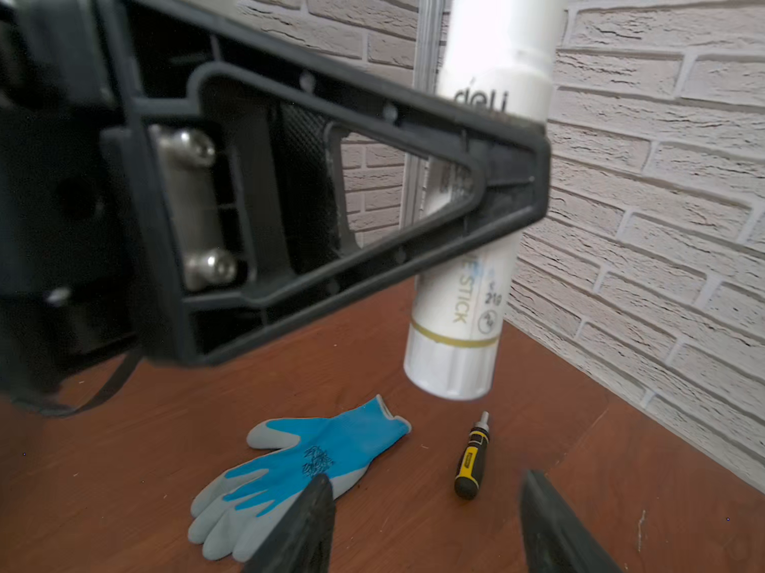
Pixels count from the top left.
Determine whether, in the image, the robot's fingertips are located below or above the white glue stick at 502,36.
below
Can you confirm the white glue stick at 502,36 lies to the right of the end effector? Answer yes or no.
yes
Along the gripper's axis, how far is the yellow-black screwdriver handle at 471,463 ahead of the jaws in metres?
0.199 metres
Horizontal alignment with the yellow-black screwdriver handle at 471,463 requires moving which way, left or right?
right
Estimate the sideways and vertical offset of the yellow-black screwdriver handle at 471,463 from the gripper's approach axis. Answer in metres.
right 0.054 metres, down 0.241 metres
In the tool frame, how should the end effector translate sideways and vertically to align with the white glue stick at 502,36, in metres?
right 0.016 metres, up 0.100 metres
